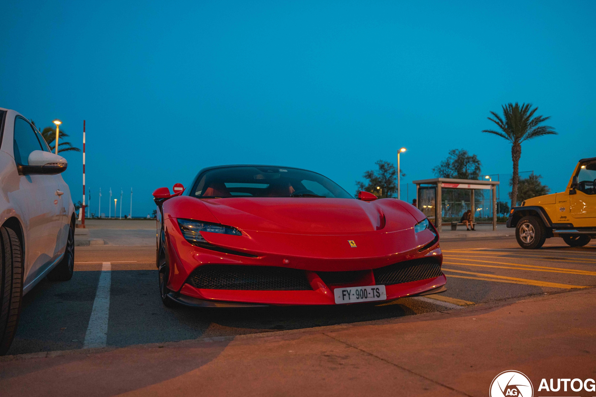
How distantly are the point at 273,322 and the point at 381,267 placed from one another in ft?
3.07

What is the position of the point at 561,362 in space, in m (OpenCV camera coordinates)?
(1.34, 0.83, 2.40)

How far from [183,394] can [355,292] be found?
1449mm

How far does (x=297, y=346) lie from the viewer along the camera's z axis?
2.71 m

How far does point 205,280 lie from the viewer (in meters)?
3.23

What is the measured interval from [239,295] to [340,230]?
2.84ft

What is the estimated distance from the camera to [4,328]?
2.60m

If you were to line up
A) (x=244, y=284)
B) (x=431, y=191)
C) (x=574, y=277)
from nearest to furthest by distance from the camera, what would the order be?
(x=244, y=284), (x=574, y=277), (x=431, y=191)

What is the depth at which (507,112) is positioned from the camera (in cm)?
3167

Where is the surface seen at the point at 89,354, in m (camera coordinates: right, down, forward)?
(-1.13, 0.85, 2.63)

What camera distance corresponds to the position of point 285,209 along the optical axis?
375cm

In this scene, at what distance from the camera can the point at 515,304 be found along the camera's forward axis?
12.9 feet

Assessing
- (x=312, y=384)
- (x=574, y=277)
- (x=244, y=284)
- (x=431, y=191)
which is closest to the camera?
(x=312, y=384)

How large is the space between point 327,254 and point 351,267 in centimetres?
19

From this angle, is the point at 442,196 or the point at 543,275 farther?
the point at 442,196

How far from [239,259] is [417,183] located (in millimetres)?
20803

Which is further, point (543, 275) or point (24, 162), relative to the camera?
point (543, 275)

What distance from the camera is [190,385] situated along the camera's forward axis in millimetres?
2171

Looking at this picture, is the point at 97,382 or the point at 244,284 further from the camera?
the point at 244,284

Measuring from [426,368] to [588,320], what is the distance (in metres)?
1.65

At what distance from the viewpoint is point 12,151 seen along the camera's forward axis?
319 cm

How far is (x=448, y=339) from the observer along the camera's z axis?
2838 mm

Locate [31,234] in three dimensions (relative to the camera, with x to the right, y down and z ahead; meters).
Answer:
(-1.75, 0.23, 3.19)
